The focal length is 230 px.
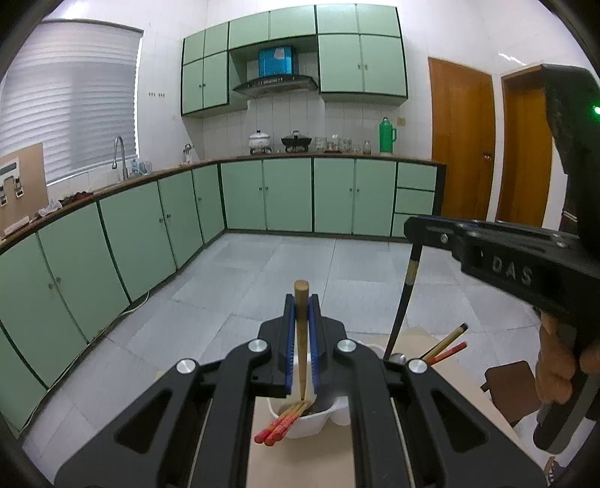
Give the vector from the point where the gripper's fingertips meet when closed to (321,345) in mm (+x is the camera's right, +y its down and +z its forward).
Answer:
(8, 2, -50)

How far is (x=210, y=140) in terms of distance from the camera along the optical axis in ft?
8.41

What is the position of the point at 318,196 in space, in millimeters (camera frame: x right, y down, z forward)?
(156, -449, 2045)

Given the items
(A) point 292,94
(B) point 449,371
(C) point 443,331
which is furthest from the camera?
(A) point 292,94

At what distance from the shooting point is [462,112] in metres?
1.78

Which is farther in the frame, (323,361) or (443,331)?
(443,331)

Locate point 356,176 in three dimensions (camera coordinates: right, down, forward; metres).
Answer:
(0.472, -0.594, 1.890)

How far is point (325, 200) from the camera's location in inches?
80.70

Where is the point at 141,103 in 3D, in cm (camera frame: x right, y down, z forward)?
(-151.4, -134.7, 145.6)

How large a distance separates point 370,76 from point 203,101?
1.71 meters

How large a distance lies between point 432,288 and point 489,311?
0.46 metres

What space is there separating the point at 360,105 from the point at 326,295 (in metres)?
1.97

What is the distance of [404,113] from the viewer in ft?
6.52

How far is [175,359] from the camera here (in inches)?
35.24

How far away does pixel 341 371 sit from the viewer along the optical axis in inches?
2.75

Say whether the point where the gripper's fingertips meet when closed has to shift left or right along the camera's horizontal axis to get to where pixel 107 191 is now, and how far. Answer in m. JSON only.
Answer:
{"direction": "left", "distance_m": 1.111}

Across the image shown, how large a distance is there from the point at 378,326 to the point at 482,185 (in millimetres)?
2319

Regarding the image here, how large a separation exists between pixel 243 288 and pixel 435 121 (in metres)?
2.51

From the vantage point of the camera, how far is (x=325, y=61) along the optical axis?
1.57 metres

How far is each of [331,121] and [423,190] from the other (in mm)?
1216

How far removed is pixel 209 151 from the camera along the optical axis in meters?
2.62

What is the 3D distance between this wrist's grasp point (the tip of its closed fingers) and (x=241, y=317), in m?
1.18

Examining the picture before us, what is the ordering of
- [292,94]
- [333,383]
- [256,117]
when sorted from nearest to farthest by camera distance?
[333,383], [292,94], [256,117]

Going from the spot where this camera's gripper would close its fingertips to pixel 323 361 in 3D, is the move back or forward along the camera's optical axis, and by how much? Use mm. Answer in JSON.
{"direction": "back", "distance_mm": 56}

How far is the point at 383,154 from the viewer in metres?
1.79

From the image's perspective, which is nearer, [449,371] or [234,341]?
[449,371]

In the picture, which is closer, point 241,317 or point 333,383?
point 333,383
